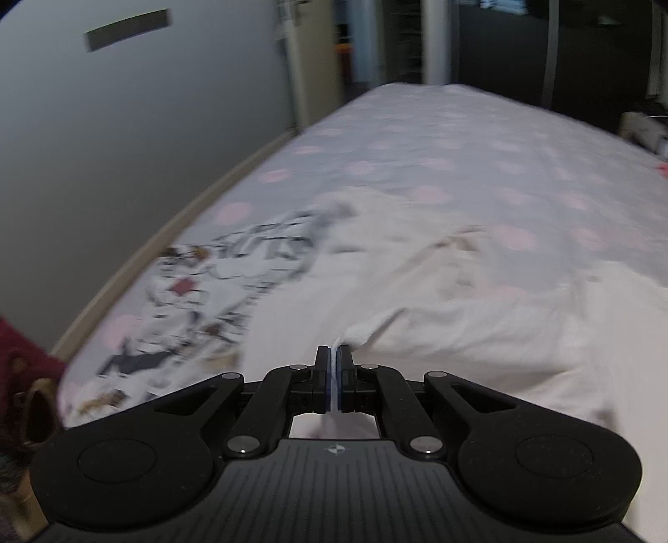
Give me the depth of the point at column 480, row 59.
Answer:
147cm
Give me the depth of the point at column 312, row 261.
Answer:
37cm
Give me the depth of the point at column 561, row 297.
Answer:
36cm
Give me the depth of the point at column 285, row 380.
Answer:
10cm
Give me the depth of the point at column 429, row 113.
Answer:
90cm
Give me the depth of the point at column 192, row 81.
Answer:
100cm
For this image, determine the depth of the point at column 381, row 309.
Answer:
31cm
